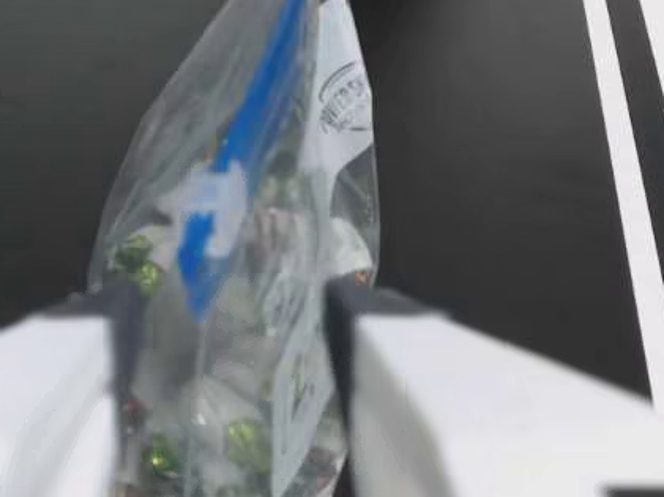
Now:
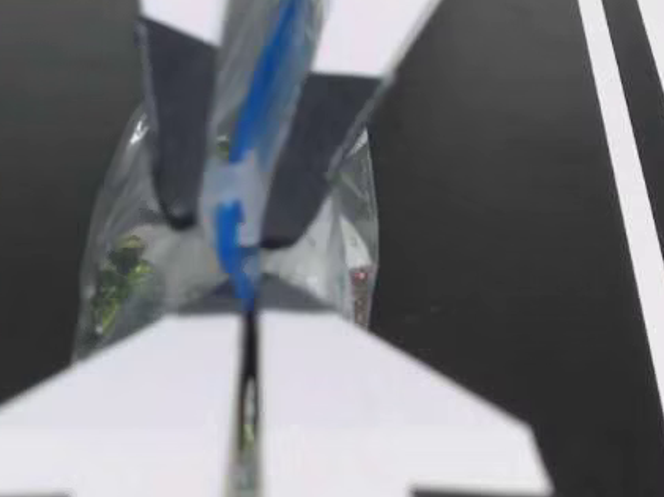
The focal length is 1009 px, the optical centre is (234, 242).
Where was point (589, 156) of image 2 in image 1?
[590, 167]
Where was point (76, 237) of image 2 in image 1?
[80, 232]
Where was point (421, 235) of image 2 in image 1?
[423, 240]
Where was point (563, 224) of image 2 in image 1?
[564, 233]
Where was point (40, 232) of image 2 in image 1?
[44, 226]
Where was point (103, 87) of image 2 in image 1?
[110, 84]
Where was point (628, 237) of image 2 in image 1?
[627, 248]
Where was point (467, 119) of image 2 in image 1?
[471, 126]
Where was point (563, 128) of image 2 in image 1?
[566, 138]
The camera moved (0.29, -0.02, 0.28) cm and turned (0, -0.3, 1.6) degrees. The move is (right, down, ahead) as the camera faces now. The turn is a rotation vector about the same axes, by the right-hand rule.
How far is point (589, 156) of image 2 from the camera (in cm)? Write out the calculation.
In image 1: (590, 167)
Lens distortion: small
Without the rotation = (590, 167) rotated by (0, 0.3, -1.6) degrees = (594, 157)
Shift in x = 594 - 589 = 5 px, too small to triangulate
Depth by eye ≈ 42.0 cm
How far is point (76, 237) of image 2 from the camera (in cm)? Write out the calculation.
In image 1: (80, 232)
Lens distortion: small
Without the rotation = (80, 232) rotated by (0, 0.3, -1.6) degrees = (85, 236)
Shift in x = 85 - 76 = 9 px, too small to triangulate
Depth by eye ≈ 37.2 cm
